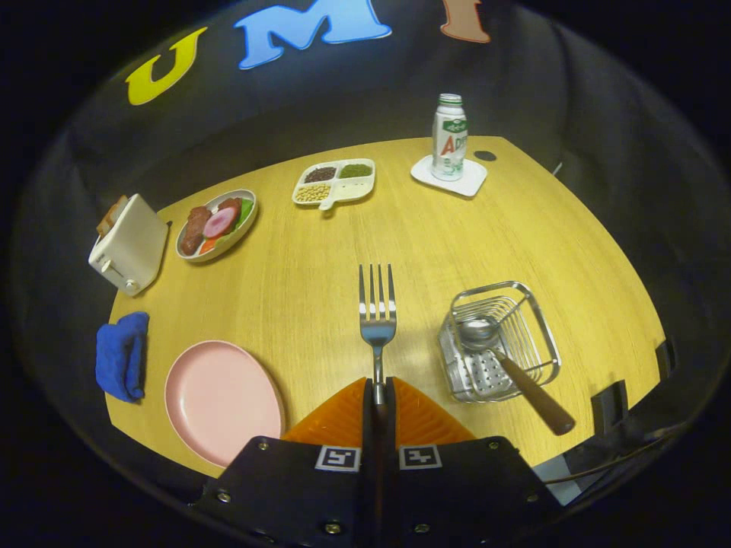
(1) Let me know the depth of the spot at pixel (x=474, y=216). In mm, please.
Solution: Around 369 millimetres.
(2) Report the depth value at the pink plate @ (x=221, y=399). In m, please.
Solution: Around 0.237 metres.
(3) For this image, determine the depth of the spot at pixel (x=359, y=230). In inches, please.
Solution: Around 15.2 inches.
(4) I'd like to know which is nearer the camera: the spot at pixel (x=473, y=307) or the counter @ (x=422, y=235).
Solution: The spot at pixel (x=473, y=307).
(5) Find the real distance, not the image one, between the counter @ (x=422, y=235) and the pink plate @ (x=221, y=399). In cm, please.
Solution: Around 39.5 centimetres.
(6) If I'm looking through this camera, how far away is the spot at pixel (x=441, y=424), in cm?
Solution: Around 8.2 centimetres.
